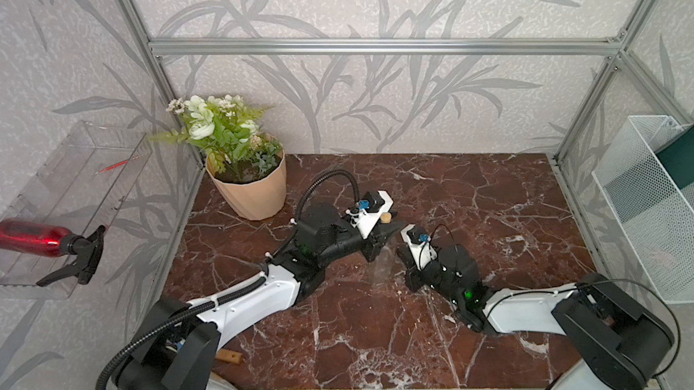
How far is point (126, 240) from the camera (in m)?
0.914
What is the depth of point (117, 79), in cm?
88.1
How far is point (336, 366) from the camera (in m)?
0.831
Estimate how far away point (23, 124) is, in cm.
63.5
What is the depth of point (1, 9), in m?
0.597
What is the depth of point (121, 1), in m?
0.849
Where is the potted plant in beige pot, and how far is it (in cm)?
(245, 164), 98.5 cm
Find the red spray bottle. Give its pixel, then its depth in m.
(33, 237), 0.560 m
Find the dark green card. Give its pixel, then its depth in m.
(693, 153), 0.744 m
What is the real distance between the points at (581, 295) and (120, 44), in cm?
105.8
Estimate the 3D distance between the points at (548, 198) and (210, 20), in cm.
104.2
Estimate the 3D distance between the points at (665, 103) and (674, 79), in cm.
5.9
